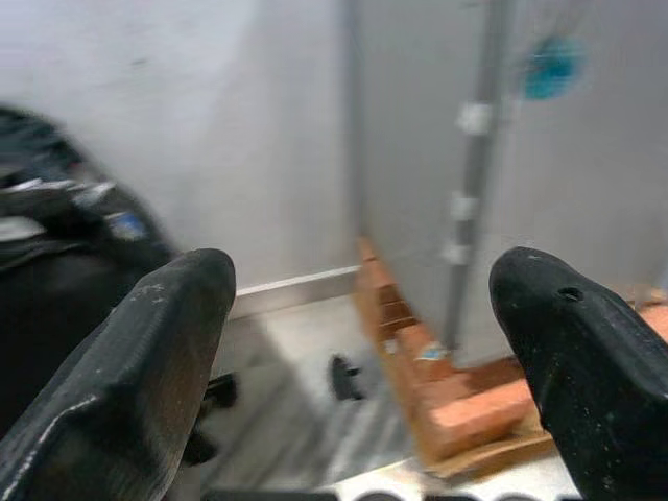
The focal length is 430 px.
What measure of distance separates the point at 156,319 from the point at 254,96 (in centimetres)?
85.7

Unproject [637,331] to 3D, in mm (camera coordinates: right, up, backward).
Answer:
(47, -12, -65)

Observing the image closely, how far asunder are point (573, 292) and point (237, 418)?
93.2cm

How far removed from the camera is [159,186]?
88.4cm

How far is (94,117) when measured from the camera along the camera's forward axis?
809 millimetres

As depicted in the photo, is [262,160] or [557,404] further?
[262,160]

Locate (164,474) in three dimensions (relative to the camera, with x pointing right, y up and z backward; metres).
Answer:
(-0.028, -0.036, -0.069)

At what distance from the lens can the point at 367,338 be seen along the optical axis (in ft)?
3.46

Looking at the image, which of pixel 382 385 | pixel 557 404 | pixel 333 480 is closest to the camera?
pixel 557 404

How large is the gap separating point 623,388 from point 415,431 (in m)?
0.86

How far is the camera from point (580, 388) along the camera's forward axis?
69 mm

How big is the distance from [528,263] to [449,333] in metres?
0.64

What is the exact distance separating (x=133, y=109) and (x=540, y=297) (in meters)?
0.90

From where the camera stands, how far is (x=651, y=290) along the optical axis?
0.79m

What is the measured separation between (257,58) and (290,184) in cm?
26.6

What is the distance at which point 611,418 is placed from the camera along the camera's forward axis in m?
0.06

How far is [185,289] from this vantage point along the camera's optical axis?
0.242 feet

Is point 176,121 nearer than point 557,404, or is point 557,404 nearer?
point 557,404

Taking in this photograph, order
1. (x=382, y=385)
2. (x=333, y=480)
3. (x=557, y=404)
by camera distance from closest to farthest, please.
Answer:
(x=557, y=404) < (x=333, y=480) < (x=382, y=385)

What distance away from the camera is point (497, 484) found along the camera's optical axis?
0.78 metres

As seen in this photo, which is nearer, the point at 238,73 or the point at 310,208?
the point at 238,73

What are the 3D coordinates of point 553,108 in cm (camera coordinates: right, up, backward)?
(23.6, 15.5, -45.9)

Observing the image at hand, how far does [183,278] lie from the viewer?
0.251 feet
